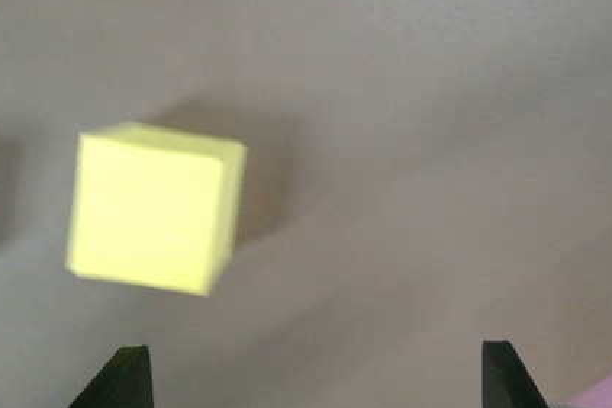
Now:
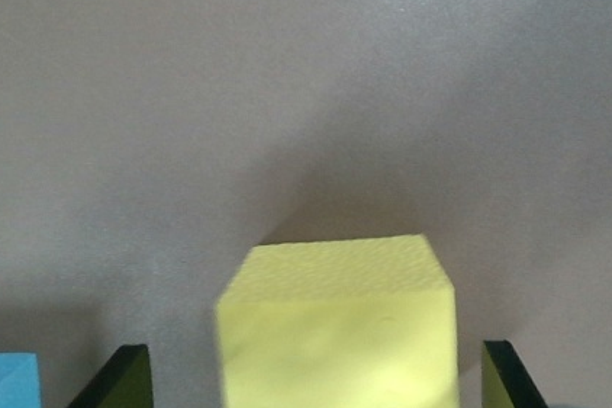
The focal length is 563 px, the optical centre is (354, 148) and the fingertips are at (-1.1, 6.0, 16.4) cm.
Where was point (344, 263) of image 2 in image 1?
[175, 139]
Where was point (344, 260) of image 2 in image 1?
[176, 138]
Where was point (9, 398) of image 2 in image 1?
out of view
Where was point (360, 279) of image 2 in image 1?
[176, 146]
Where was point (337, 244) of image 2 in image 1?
[184, 134]
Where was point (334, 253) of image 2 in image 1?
[174, 134]
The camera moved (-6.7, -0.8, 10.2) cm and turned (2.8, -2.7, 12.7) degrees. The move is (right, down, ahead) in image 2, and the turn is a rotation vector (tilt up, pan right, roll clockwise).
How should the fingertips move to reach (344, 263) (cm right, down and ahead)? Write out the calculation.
Match in image 1: (175, 139)
Lens distortion: small
With the camera's turn undone = (175, 139) rotated by (-2.8, 2.7, -12.7) degrees = (209, 202)
Parallax in x = 209 - 344 = -135 px
Pixels from centre = 209 - 354 = -145 px
Depth = (focal length * move right - pixels from centre * move ahead) / parallax = (563 * (-6.7) - (-145) * 10.2) / (-135) = (-3772.1 - (-1479)) / (-135) = -2293.1 / (-135) = 17.0 cm
Right of the camera = (x - centre x) * depth / focal length = (344 - 354) * 17.0 / 563 = -0.3 cm
Down from the camera = (y - centre y) * depth / focal length = (263 - 148) * 17.0 / 563 = 3.5 cm
Offset = (right, down, depth) - fingertips = (-0.3, 3.5, 17.0) - (-1.1, 6.0, 16.4) = (0.8, -2.5, 0.6) cm
Between the fingers? no
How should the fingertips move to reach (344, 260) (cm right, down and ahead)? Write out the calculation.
Match in image 1: (176, 138)
Lens distortion: small
With the camera's turn undone = (176, 138) rotated by (-2.8, 2.7, -12.7) degrees = (209, 201)
Parallax in x = 209 - 344 = -135 px
Pixels from centre = 209 - 354 = -145 px
Depth = (focal length * move right - pixels from centre * move ahead) / parallax = (563 * (-6.7) - (-145) * 10.2) / (-135) = (-3772.1 - (-1479)) / (-135) = -2293.1 / (-135) = 17.0 cm
Right of the camera = (x - centre x) * depth / focal length = (344 - 354) * 17.0 / 563 = -0.3 cm
Down from the camera = (y - centre y) * depth / focal length = (260 - 148) * 17.0 / 563 = 3.4 cm
Offset = (right, down, depth) - fingertips = (-0.3, 3.4, 17.0) - (-1.1, 6.0, 16.4) = (0.8, -2.6, 0.6) cm
Between the fingers? no
